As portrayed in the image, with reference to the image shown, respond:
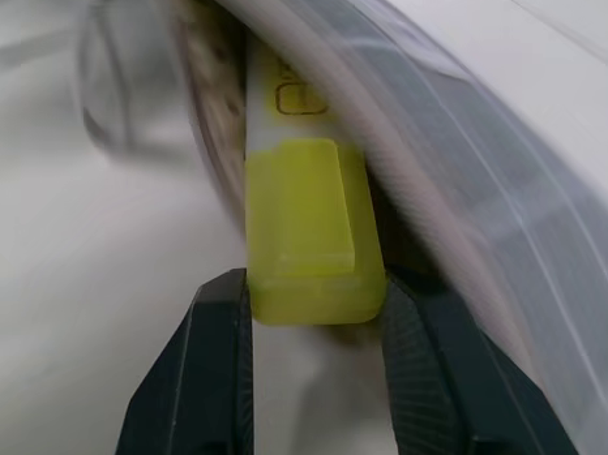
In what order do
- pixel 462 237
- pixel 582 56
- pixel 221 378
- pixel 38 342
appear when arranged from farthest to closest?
pixel 582 56 > pixel 38 342 > pixel 462 237 > pixel 221 378

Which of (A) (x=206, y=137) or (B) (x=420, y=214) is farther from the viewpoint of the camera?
(A) (x=206, y=137)

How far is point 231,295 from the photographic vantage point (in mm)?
82

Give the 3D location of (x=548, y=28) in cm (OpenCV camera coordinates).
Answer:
(12.9, -10.5, 28.6)

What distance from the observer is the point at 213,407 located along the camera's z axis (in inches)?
2.43

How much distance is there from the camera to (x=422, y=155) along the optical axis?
0.094m

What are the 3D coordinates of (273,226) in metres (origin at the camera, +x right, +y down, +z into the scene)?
(-0.006, 0.000, 0.092)

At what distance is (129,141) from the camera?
0.547 ft

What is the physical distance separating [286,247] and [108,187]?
0.092 meters

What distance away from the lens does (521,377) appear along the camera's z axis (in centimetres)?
6.7

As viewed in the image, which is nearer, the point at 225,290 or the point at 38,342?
the point at 225,290

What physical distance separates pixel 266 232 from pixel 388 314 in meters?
0.026

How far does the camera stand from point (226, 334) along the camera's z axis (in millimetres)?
72

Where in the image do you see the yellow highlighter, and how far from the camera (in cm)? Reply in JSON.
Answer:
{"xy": [315, 232], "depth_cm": 9.0}

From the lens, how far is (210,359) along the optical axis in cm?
6.8

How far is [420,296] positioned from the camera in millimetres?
79
